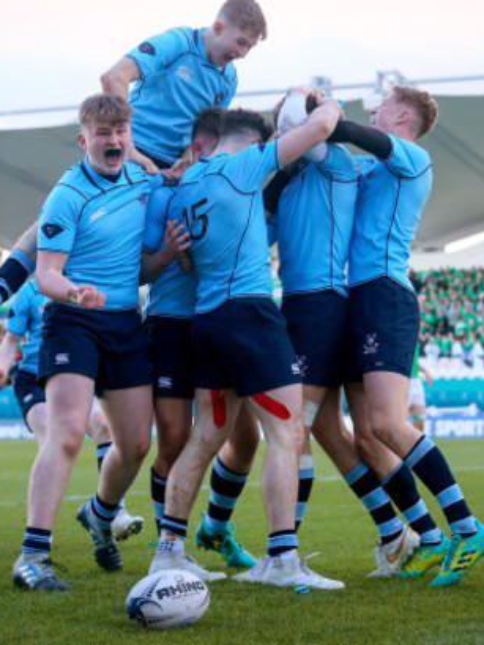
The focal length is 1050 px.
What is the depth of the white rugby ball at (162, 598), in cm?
422.7
